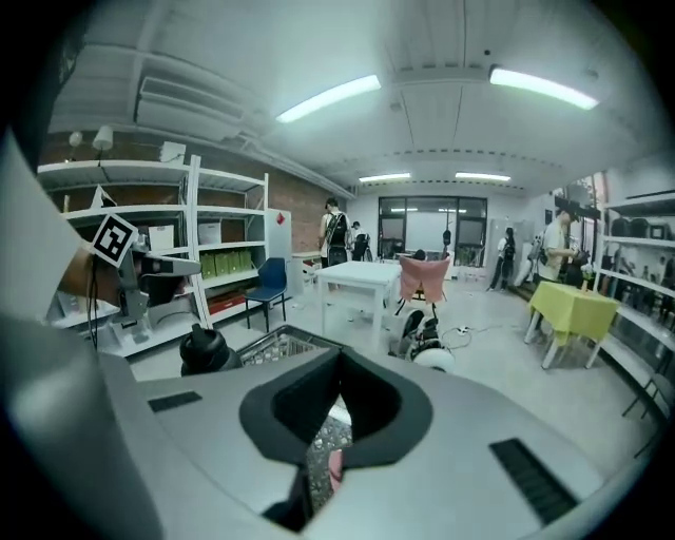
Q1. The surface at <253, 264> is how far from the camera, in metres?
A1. 2.28

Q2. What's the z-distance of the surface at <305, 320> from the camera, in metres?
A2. 2.05

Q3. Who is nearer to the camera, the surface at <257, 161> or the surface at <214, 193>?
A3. surface at <214, 193>

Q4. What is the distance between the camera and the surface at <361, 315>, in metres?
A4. 2.20

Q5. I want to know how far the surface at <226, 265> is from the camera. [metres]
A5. 1.84

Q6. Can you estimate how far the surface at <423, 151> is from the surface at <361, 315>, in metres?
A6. 3.29

